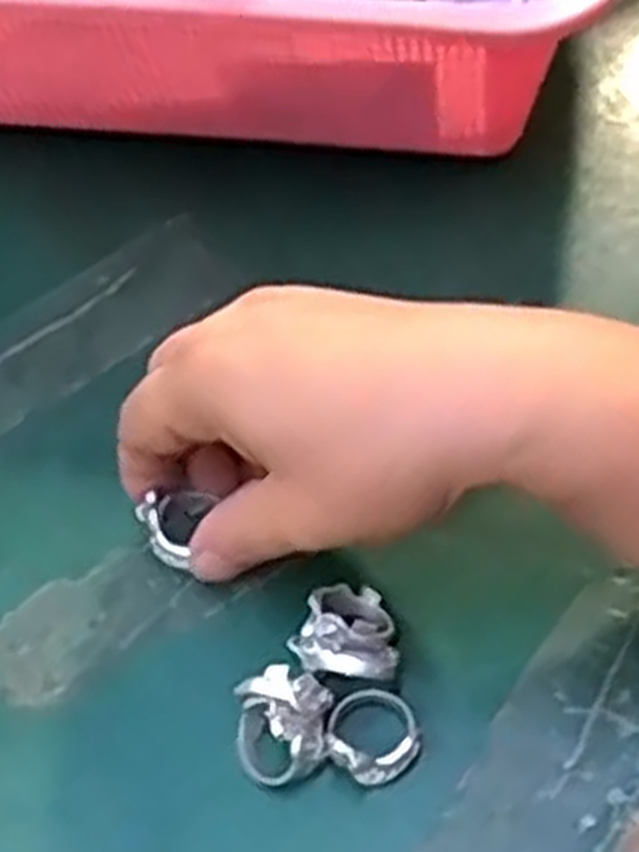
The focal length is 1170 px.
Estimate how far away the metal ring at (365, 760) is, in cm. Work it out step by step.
Edge pixels: (373, 687), (373, 789)
Actual size ≈ 2.8 cm
Apparent size = 789 − 687 = 102 px
Distance = focal length × actual size ÷ apparent size = 1170 × 2.8 ÷ 102 = 32.1 cm
